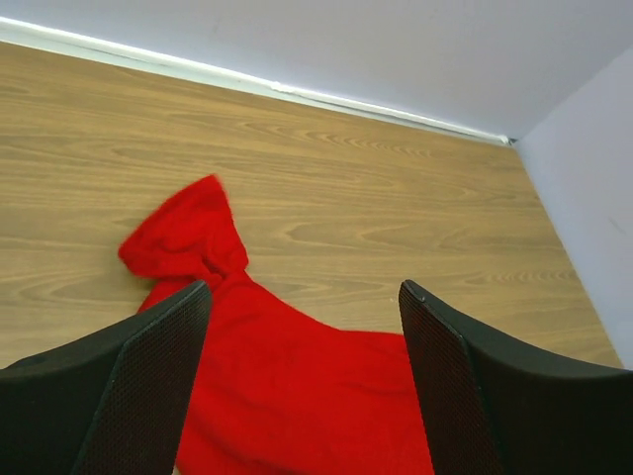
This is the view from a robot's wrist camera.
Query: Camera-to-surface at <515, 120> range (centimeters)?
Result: 79.0cm.
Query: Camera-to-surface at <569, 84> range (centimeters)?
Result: 72.4cm.
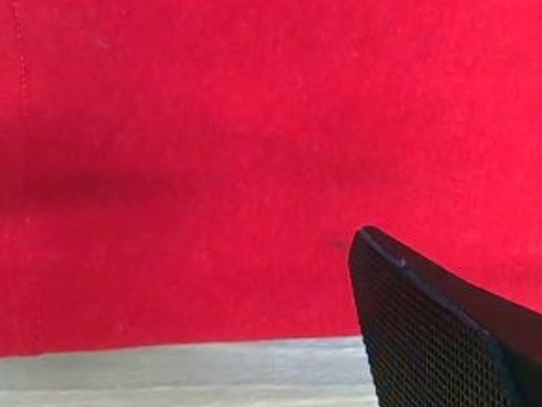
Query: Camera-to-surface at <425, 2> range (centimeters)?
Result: 21.9cm.
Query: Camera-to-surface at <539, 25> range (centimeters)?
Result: 22.9cm.
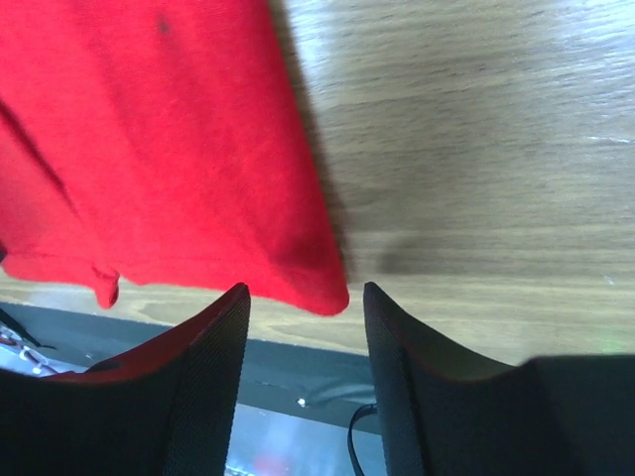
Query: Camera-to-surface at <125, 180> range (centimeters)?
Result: 15.7cm.
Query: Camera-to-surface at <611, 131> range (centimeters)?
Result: 9.1cm.
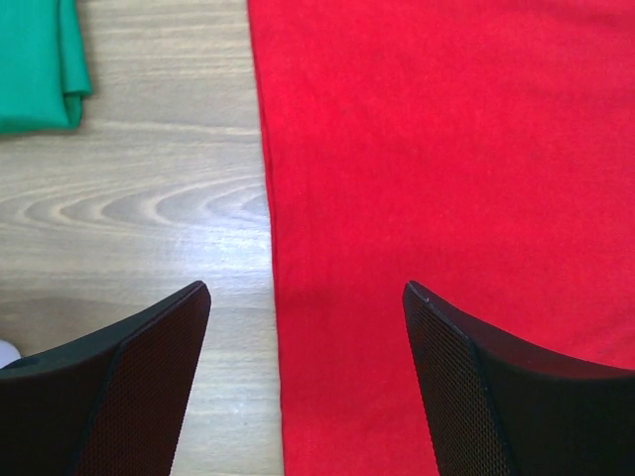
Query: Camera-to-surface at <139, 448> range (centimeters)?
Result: 9.4cm.
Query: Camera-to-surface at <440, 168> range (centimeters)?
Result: 24.9cm.
